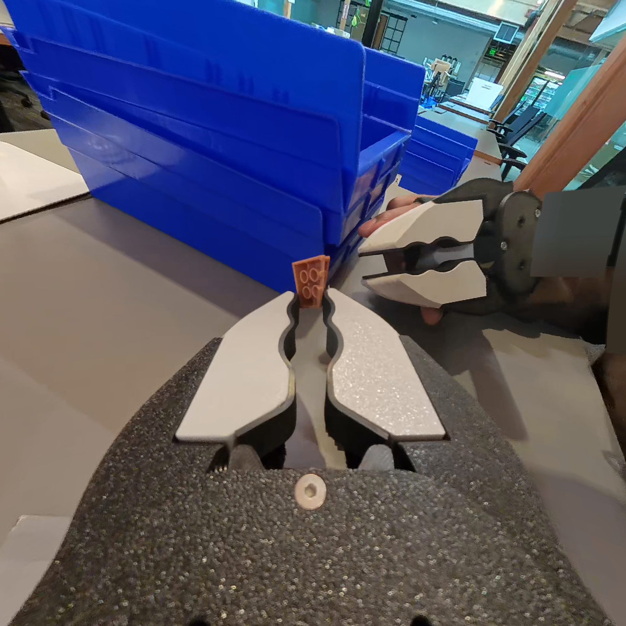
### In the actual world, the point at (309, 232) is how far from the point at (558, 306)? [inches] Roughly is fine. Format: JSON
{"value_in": 12}

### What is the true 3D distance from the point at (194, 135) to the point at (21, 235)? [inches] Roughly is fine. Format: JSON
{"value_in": 7}

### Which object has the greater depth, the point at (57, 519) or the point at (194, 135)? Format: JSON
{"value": "point at (194, 135)"}

